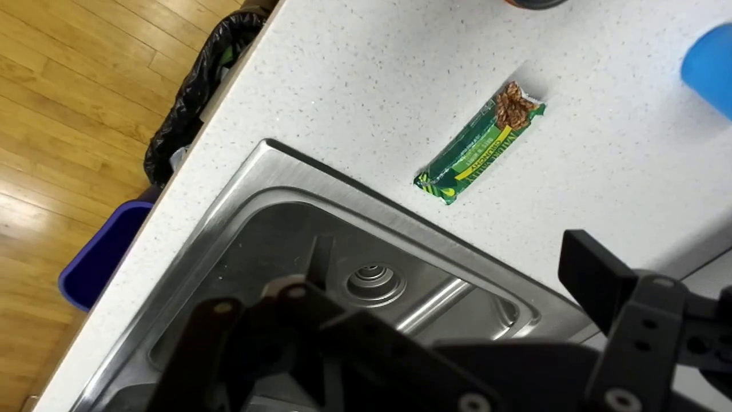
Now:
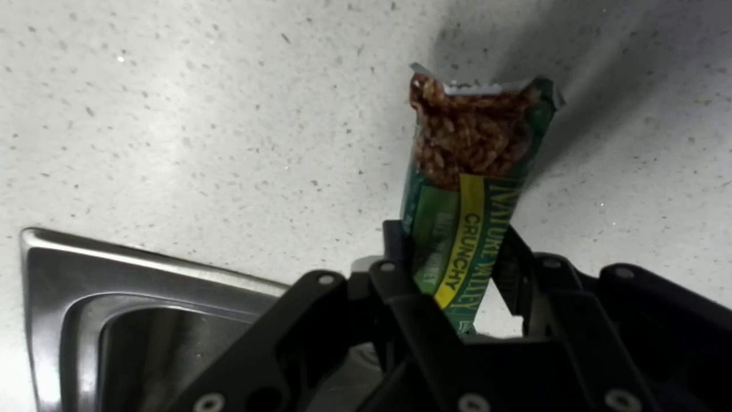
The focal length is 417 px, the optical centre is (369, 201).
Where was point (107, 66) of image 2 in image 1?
[368, 66]
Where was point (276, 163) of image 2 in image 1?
[415, 126]
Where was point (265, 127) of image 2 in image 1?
[419, 107]
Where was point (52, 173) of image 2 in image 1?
[305, 110]
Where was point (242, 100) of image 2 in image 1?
[417, 93]
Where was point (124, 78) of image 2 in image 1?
[372, 73]
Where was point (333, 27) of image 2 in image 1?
[468, 72]
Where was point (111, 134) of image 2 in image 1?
[348, 97]
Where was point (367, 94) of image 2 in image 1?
[469, 101]
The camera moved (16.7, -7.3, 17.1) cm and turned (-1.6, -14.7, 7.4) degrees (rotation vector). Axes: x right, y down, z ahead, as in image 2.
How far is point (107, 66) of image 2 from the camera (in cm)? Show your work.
Same point in image 1: (368, 66)
Lens distortion: small
Without the rotation = (368, 66) rotated by (1.6, 14.7, -7.4) degrees = (458, 43)
Parallax in x = 458 − 107 = 351 px
Pixels from centre = 458 − 369 = 89 px
Depth = (focal length × move right − pixels from centre × move ahead) / parallax = (417 × 16.7 − 89 × 17.1) / 351 = (6963.9 − 1521.9) / 351 = 5442 / 351 = 15.5 cm
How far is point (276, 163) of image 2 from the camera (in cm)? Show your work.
Same point in image 1: (415, 126)
Lens distortion: small
Without the rotation = (415, 126) rotated by (1.6, 14.7, -7.4) degrees = (517, 96)
Parallax in x = 517 − 276 = 241 px
Pixels from centre = 517 − 369 = 148 px
Depth = (focal length × move right − pixels from centre × move ahead) / parallax = (417 × 16.7 − 148 × 17.1) / 241 = (6963.9 − 2530.8) / 241 = 4433.1 / 241 = 18.4 cm
